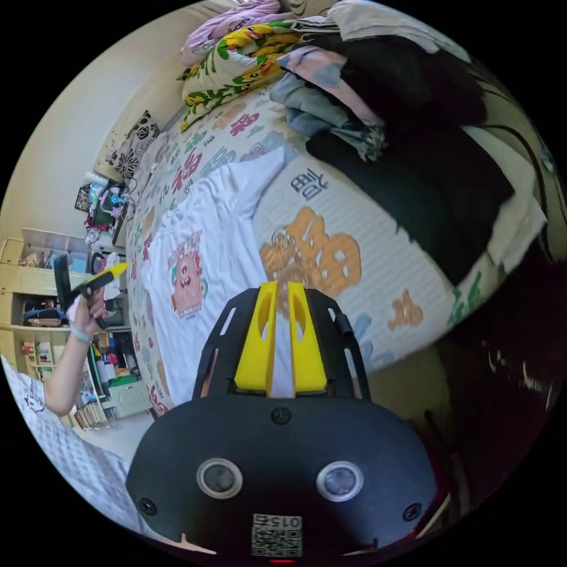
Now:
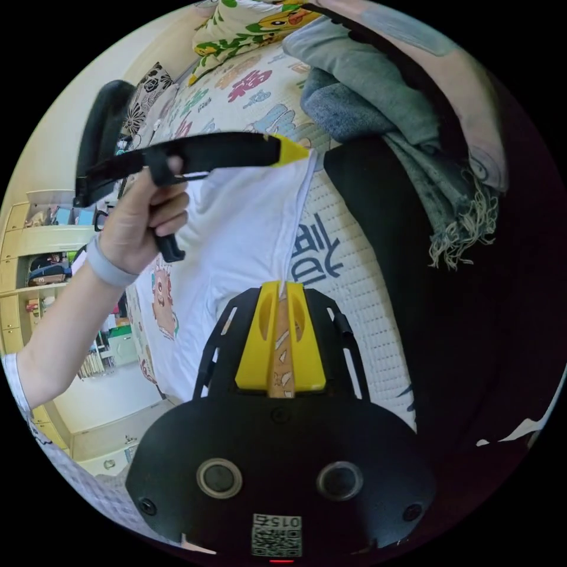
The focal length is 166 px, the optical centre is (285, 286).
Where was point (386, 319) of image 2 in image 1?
[360, 196]
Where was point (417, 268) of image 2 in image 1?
[360, 165]
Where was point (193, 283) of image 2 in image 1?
[226, 239]
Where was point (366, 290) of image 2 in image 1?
[344, 187]
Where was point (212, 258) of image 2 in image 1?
[244, 213]
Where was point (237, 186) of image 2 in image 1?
[257, 172]
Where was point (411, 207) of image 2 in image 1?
[347, 147]
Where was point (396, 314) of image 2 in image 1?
[362, 188]
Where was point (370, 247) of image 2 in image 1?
[338, 172]
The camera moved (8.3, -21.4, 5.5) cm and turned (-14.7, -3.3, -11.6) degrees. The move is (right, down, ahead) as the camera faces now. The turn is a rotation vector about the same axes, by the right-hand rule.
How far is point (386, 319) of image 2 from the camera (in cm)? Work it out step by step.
In image 1: (360, 196)
Lens distortion: too large to triangulate
Depth ≈ 13.9 cm
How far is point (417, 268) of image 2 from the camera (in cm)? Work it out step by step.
In image 1: (360, 165)
Lens distortion: too large to triangulate
Depth ≈ 10.6 cm
